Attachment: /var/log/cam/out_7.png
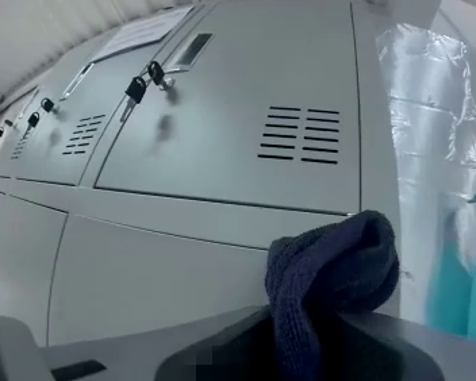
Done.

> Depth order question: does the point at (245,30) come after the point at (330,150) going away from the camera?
yes
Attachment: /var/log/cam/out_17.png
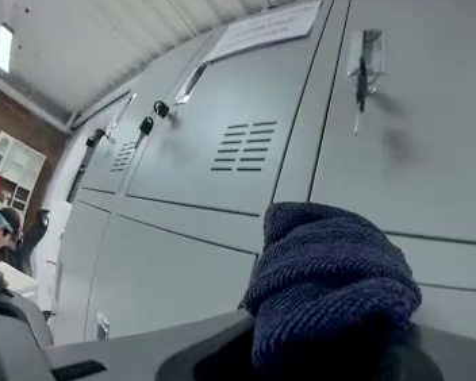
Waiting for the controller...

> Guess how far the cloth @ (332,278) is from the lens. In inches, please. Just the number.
2.4
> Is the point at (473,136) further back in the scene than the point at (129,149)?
no
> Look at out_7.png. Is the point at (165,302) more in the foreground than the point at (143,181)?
yes
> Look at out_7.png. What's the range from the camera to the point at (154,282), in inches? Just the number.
6.1
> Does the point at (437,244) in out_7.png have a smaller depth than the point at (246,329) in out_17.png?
no
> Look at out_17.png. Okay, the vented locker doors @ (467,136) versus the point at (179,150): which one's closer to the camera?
vented locker doors @ (467,136)
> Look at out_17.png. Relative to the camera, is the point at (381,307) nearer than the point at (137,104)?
yes
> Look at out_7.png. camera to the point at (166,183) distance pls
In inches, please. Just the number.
7.4
